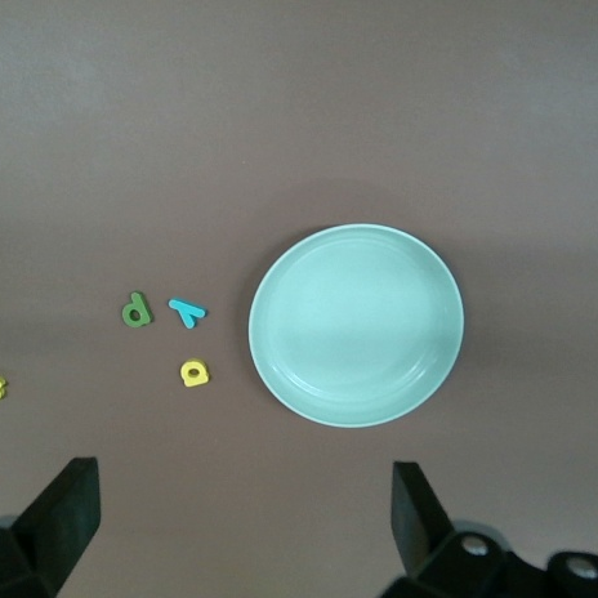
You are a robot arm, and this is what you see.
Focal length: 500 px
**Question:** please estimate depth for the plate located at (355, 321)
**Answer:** About 479 millimeters

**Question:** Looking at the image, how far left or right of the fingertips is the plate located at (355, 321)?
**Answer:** Right: 83 millimeters

